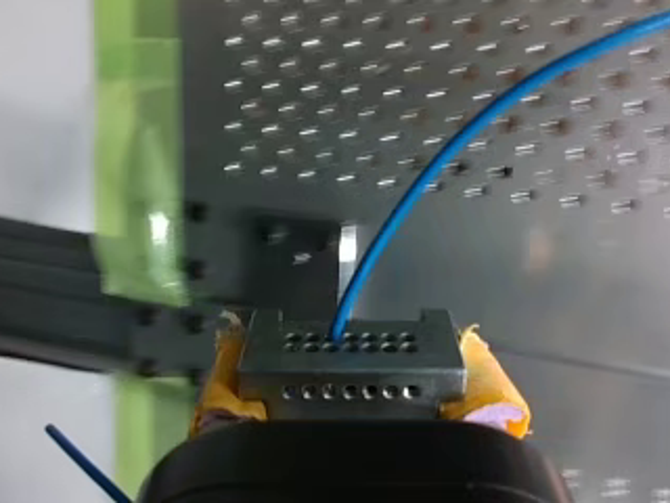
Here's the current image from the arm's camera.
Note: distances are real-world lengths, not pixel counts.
Query: What's the straight distance from pixel <348, 101> over to pixel <160, 248>?
Result: 12.5 cm
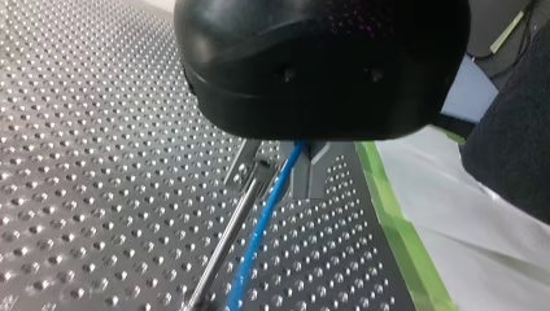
Query: What's the straight distance from pixel <126, 27> over to pixel <49, 53>?
Result: 18.0 cm
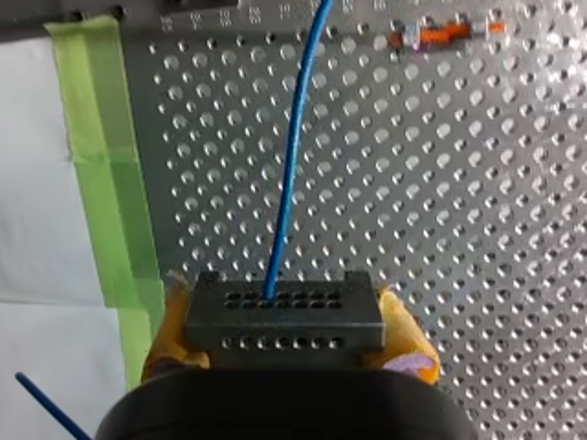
Query: What's the straight distance from pixel <578, 37> over to the perforated table near <527, 228>?
Result: 12.3 cm
